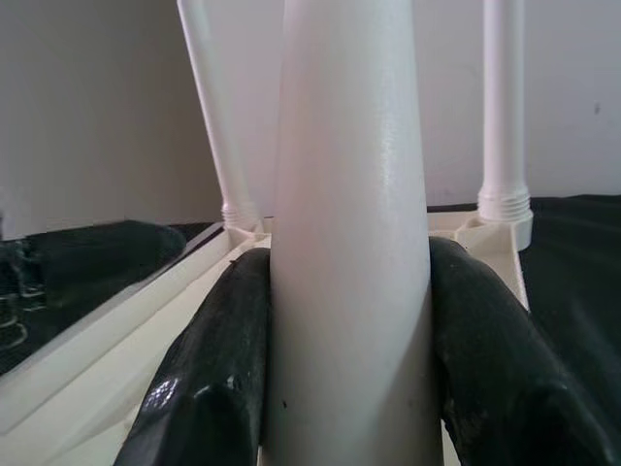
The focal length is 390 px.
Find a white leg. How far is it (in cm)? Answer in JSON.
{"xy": [352, 390], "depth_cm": 6.5}
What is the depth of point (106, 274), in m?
0.17
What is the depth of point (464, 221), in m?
0.43
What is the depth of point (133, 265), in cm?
17.8
